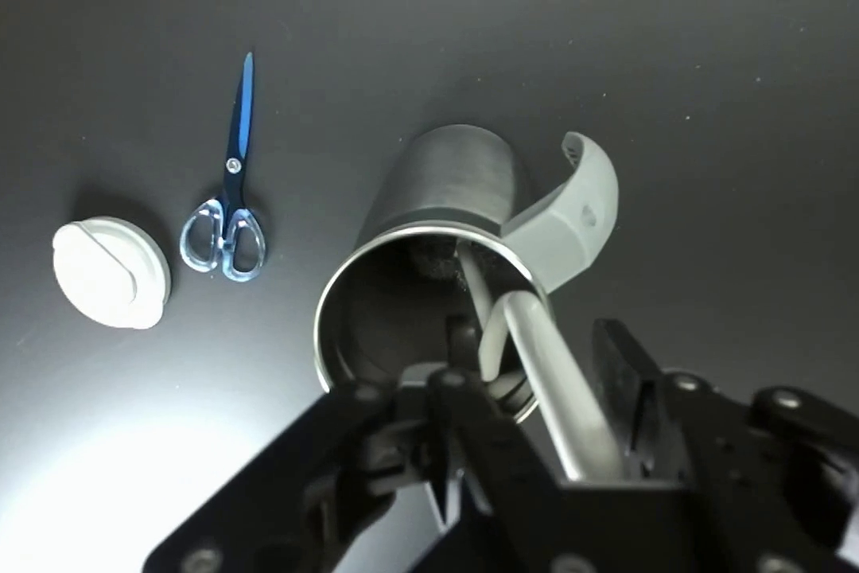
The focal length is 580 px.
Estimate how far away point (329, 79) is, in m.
0.394
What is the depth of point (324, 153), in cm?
41.3
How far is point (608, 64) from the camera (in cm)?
37.7
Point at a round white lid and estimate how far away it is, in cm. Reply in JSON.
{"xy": [110, 265], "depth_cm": 44.0}
